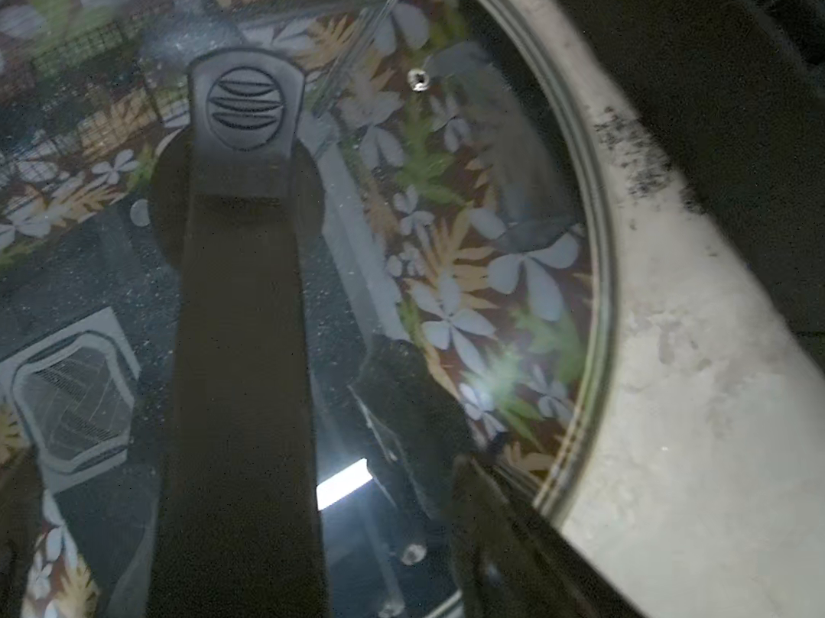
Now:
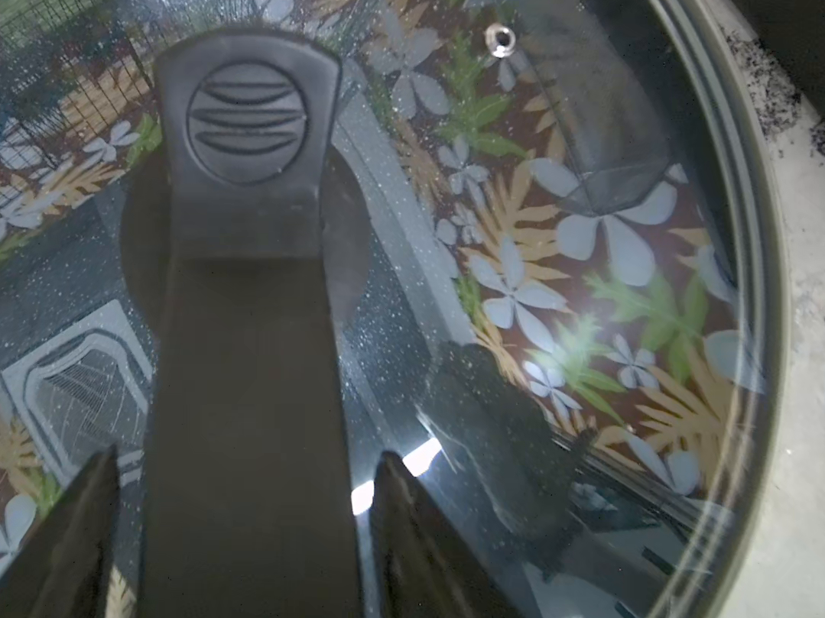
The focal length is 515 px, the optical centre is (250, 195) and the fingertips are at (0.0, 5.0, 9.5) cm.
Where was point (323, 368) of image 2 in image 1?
[287, 269]
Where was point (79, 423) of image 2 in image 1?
[59, 412]
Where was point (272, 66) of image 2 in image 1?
[263, 72]
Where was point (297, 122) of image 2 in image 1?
[276, 109]
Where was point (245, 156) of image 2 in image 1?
[243, 130]
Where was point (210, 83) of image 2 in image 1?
[223, 80]
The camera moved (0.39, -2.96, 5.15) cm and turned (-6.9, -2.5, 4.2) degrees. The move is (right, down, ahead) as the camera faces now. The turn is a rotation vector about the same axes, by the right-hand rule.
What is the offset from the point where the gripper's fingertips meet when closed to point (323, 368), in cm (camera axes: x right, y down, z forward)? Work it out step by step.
Same point in image 1: (287, 269)
Lens distortion: small
Corrected for the turn = (287, 269) rotated by (6.9, 2.5, -4.2) degrees = (312, 203)
Shift in y = 203 - 368 = -165 px
Pixels from centre = 203 - 195 = 8 px
Depth = (focal length * move down - pixels from centre * move ahead) / shift = (515 * (-2.96) - 8 * 5.15) / (-165) = (-1524.4 - 41.2) / (-165) = -1565.6 / (-165) = 9.5 cm
Right of the camera: about 1.3 cm
Down from the camera: about 3.0 cm
Offset = (right, down, depth) - fingertips = (1.3, 3.0, 9.5) - (0.0, 5.0, 9.5) = (1.3, -2.0, 0.0) cm
Is that point where the fingertips would close? no
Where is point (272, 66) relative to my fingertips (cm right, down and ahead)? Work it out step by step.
Same point in image 1: (263, 72)
Lens distortion: small, but non-square pixels can throw off triangulation
Depth by eye: about 9.6 cm
Right of the camera: about 0.4 cm
Down from the camera: about -2.2 cm
Offset = (right, down, depth) - fingertips = (0.4, -2.2, 9.6) - (0.0, 5.0, 9.5) = (0.4, -7.2, 0.1) cm
Is that point where the fingertips would close? no
